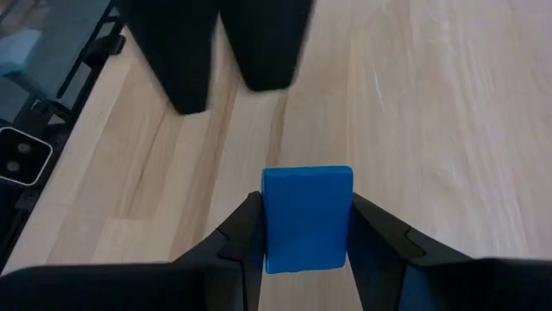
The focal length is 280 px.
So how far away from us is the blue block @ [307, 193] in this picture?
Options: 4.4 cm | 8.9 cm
8.9 cm
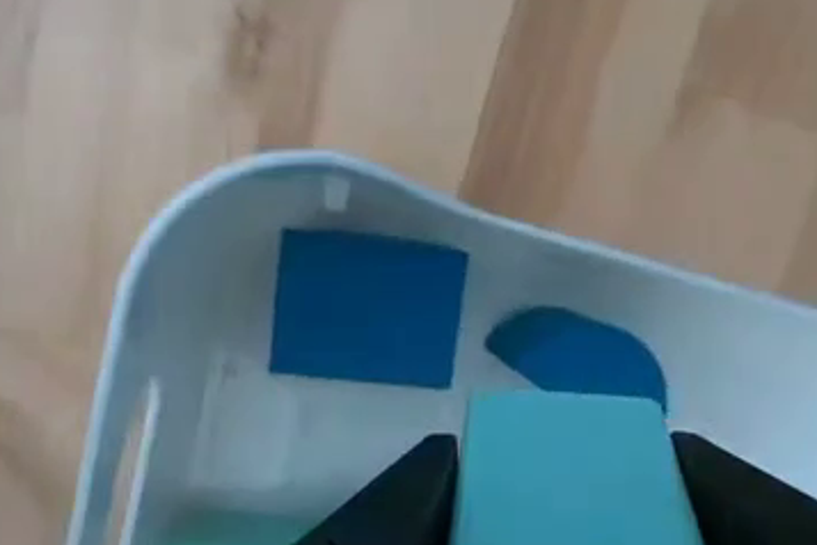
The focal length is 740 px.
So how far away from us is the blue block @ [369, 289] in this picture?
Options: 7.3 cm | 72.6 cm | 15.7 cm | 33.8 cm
15.7 cm
